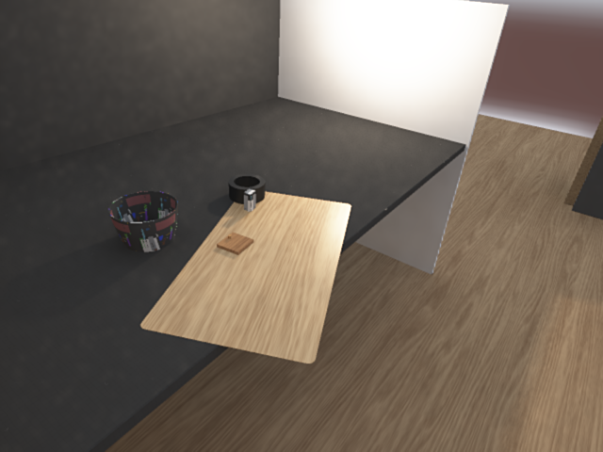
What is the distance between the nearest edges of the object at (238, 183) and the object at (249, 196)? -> Roughly 1.0 cm.
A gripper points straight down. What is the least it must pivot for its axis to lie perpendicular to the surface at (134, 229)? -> Roughly 83°.
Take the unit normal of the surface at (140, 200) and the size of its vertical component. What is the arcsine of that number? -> Roughly 7°.
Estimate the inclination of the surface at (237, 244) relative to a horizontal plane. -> Roughly 1°.
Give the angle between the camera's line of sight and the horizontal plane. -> Roughly 32°.
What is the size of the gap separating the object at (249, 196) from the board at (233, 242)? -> Roughly 12.4 cm.
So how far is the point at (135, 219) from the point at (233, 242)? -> Roughly 26.1 cm.
